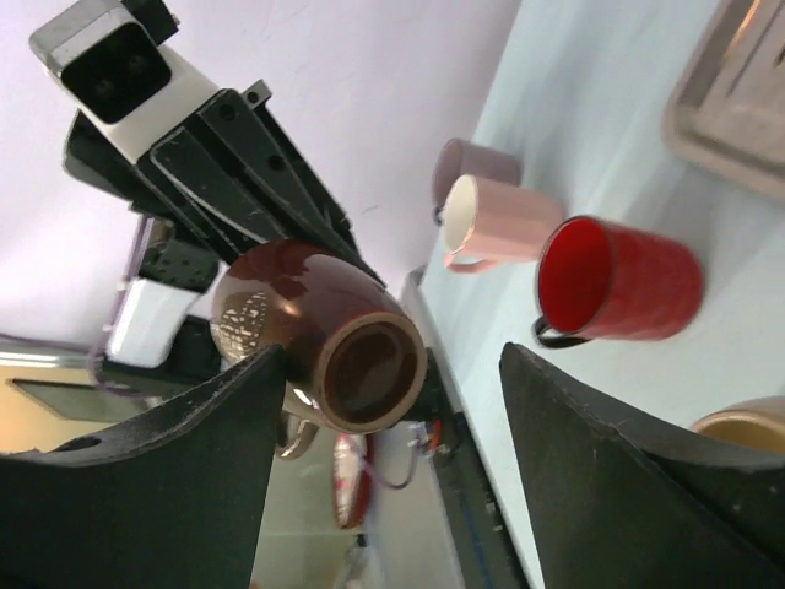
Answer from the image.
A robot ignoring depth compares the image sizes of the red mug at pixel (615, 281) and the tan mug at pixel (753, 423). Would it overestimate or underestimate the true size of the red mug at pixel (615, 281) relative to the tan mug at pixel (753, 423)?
Underestimate
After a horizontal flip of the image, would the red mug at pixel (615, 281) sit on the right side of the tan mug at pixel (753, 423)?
Yes
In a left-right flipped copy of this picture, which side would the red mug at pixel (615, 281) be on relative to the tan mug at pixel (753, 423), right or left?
Right
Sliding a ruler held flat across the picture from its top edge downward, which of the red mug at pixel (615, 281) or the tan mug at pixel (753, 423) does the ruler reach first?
The red mug
